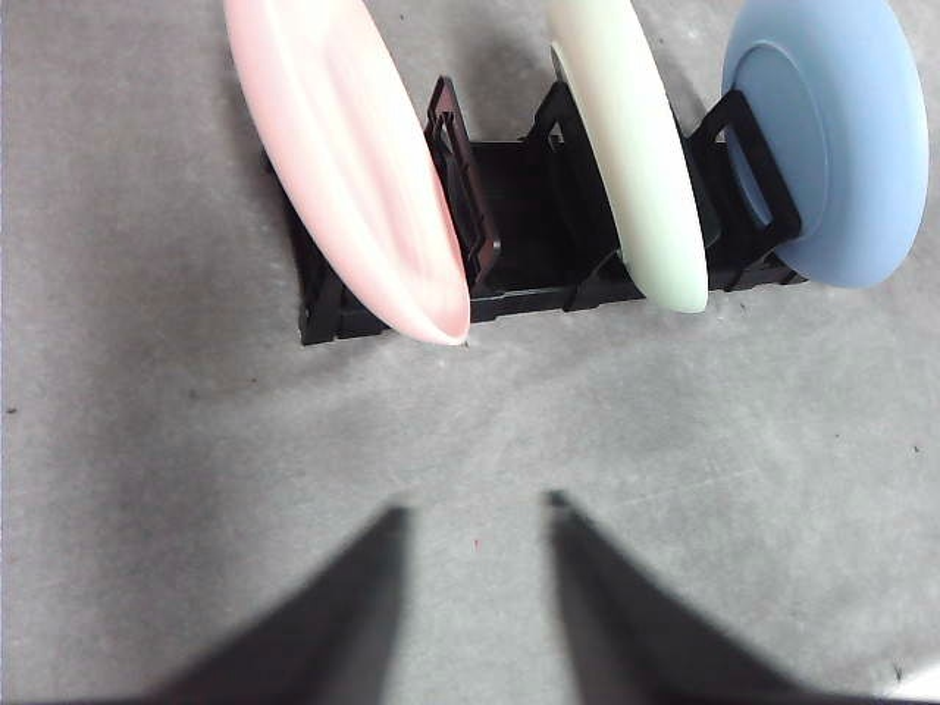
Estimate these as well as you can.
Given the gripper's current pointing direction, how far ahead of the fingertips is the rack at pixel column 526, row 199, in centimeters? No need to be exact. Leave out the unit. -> 33
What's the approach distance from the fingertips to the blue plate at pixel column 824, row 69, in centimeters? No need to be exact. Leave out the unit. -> 26
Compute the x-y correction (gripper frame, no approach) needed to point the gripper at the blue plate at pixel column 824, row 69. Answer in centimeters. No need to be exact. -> 17 right, then 9 up
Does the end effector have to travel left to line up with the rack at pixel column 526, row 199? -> no
